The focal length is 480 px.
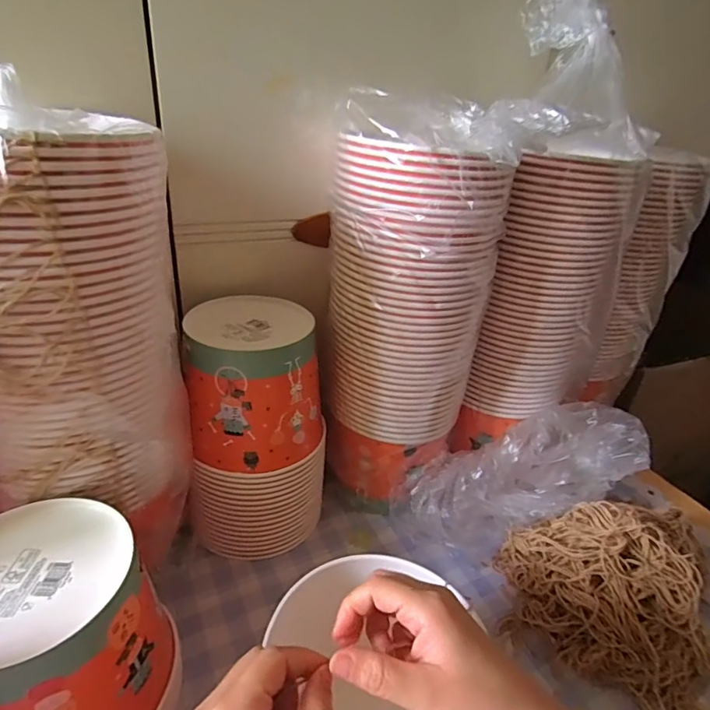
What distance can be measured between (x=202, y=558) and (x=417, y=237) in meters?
0.419

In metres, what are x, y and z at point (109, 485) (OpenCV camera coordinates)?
(-0.204, 0.108, 0.396)

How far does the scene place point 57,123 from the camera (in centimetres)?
32.1

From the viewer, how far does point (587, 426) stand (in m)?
0.551

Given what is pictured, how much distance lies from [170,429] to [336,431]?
0.682ft

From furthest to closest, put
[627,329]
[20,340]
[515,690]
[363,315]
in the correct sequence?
[627,329] → [363,315] → [20,340] → [515,690]

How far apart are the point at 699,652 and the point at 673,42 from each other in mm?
1063

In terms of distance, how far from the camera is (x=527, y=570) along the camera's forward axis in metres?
0.534

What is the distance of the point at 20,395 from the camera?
32.7 centimetres

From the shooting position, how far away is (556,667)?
1.541ft

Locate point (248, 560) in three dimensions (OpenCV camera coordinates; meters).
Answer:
(-0.121, 0.234, 0.542)

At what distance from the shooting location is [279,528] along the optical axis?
0.550 metres

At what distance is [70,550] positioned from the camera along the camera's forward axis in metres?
0.347

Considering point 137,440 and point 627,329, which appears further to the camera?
point 627,329

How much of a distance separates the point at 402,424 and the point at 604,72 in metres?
0.399

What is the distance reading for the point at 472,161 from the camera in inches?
15.54

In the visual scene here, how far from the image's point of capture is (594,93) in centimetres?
46.0

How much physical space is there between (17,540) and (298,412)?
0.244 meters

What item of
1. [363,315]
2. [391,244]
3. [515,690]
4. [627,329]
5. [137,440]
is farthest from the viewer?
[627,329]

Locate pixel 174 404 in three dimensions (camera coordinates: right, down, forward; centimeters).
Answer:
(-15.7, 4.3, 41.5)

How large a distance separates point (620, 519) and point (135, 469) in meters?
0.493

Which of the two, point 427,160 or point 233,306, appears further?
point 233,306

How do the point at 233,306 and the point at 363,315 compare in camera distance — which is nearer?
the point at 363,315
